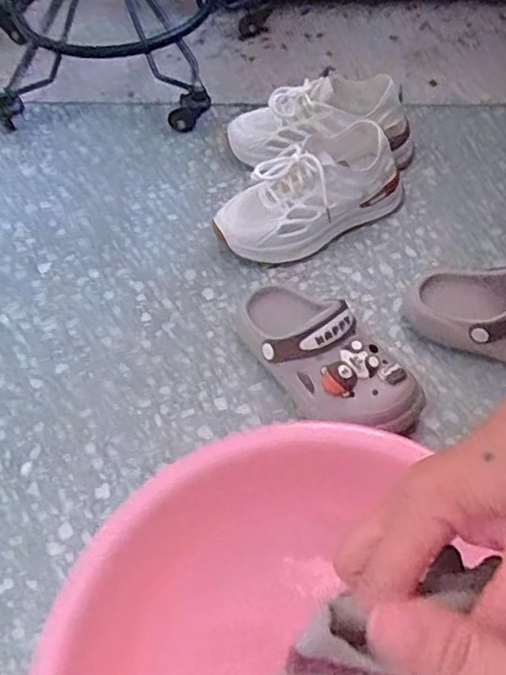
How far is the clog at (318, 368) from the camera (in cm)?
57.9
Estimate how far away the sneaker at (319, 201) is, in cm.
70.1
